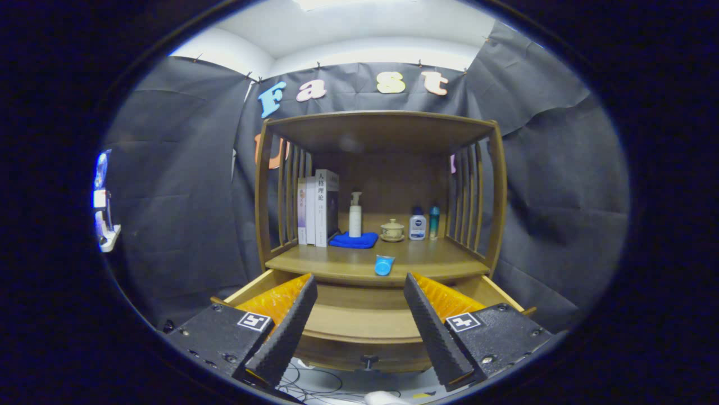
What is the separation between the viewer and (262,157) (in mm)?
351

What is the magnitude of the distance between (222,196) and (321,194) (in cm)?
80.0

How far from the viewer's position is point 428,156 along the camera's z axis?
2.144ft

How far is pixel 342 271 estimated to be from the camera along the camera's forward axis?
0.370 m

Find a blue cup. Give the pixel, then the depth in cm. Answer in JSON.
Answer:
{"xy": [383, 264], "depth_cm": 34.7}

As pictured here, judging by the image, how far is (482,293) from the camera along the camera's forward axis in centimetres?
29.3

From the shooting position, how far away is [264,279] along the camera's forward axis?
0.331 m

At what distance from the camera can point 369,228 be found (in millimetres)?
694

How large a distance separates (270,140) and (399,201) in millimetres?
502

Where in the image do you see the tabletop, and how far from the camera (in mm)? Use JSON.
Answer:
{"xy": [438, 259], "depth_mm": 433}

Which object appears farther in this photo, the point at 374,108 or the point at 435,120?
the point at 374,108

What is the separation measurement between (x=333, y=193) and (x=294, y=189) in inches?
5.54

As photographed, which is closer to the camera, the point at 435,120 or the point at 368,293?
the point at 435,120

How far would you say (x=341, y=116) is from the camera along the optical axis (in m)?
0.342

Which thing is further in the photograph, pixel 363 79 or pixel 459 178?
pixel 363 79

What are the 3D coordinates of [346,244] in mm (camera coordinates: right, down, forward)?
(-56, 139, 556)

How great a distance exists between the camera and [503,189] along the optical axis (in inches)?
11.94

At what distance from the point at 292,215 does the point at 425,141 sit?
492mm

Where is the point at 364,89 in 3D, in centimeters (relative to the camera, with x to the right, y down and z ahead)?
(0.1, -88.8, 96.8)

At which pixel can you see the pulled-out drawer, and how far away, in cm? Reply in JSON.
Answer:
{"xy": [364, 320], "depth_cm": 31.4}
